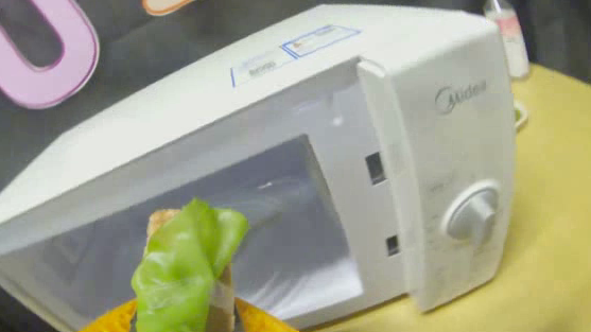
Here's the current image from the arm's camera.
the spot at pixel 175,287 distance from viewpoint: 0.104 metres
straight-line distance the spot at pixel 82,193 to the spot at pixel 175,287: 0.116 metres
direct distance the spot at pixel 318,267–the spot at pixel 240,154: 0.195 metres
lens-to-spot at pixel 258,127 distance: 0.179 metres
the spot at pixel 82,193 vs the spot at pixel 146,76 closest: the spot at pixel 82,193
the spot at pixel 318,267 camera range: 0.327 metres
